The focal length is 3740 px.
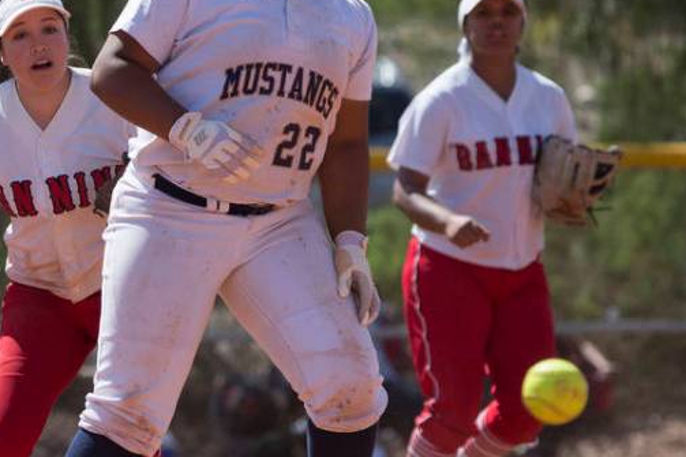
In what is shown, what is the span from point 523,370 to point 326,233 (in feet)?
14.4

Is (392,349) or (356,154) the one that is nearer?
(356,154)

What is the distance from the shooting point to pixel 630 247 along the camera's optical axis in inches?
1015

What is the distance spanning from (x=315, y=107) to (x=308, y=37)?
20 cm

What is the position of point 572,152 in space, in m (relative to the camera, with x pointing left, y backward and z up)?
(-0.92, -14.95, 0.31)

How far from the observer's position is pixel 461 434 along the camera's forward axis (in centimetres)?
1484

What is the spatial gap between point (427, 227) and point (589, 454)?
35.2 ft

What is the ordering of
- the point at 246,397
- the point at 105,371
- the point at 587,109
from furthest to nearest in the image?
1. the point at 587,109
2. the point at 246,397
3. the point at 105,371

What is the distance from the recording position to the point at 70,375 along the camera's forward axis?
10960mm

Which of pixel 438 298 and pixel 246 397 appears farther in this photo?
pixel 246 397

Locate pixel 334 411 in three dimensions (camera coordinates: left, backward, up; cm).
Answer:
(2, -994, -49)

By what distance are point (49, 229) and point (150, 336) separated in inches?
53.7

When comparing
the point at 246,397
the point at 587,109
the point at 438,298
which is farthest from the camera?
the point at 587,109

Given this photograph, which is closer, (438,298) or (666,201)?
(438,298)

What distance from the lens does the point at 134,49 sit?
9665mm

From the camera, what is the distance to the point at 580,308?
2553 centimetres

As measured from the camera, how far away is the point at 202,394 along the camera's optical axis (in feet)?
78.4

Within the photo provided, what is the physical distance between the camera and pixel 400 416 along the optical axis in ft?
74.8

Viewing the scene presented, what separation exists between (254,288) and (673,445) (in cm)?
1584

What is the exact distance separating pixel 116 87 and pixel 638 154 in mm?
12777

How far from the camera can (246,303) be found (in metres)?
9.93

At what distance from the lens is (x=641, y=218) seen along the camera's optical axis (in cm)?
2578

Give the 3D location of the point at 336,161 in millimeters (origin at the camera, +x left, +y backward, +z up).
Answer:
(19, -10479, 187)
